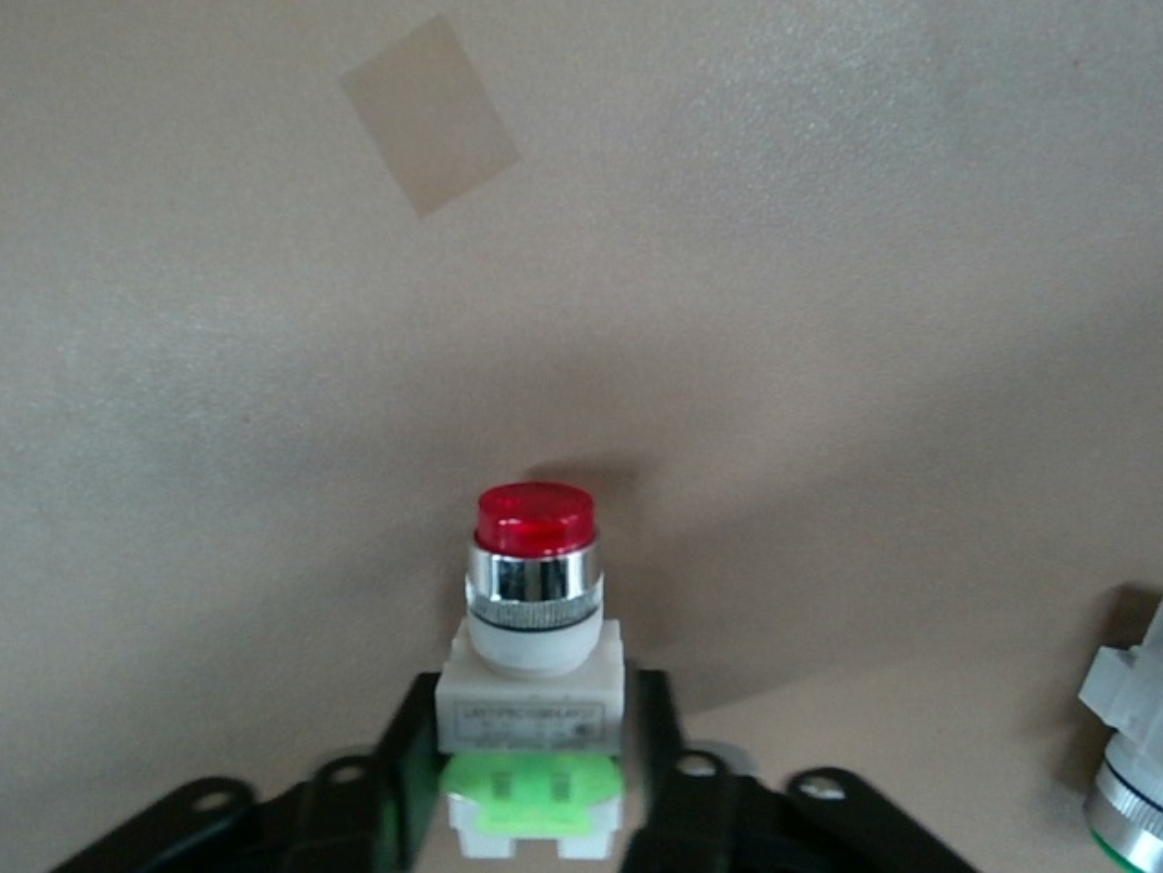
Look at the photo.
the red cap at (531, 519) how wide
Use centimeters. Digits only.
2.2

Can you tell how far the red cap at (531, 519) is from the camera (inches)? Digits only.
5.2

